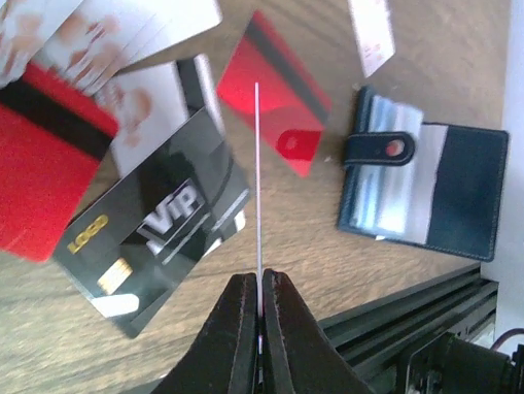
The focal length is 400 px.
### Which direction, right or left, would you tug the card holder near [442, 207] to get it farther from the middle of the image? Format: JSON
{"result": "right"}

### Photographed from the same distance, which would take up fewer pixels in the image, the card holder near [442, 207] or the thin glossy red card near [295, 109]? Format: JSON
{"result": "the thin glossy red card"}

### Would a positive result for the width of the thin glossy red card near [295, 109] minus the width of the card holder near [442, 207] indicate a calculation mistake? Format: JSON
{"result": "yes"}

